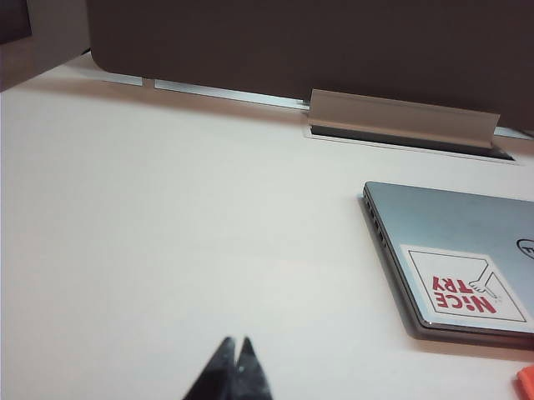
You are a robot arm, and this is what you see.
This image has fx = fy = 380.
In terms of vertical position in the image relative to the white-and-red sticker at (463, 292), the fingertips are further down.
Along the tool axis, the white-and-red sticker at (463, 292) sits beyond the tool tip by 18.8 centimeters.
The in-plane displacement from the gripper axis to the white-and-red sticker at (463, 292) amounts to 17.2 centimeters to the right and 15.0 centimeters down.
